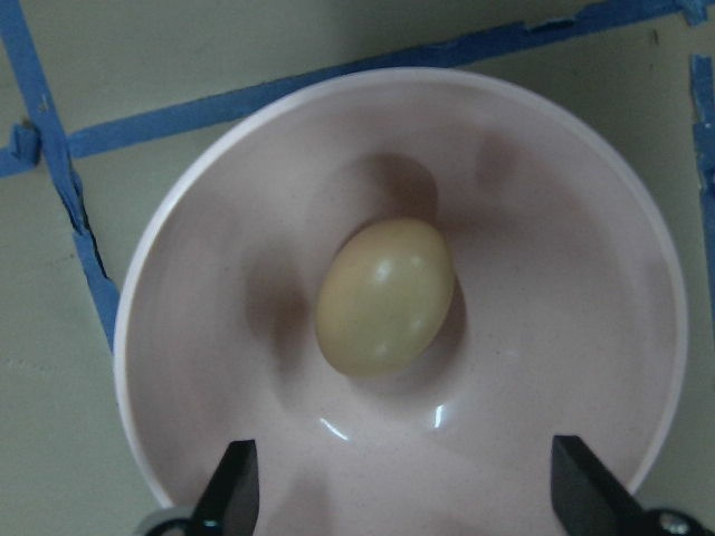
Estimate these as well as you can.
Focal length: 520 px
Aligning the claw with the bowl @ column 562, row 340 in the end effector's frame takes 59 millimetres to the right and 30 millimetres up.
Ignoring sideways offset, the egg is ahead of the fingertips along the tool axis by 14 millimetres.
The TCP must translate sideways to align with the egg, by 4 millimetres to the left.
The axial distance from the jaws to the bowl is 28 millimetres.
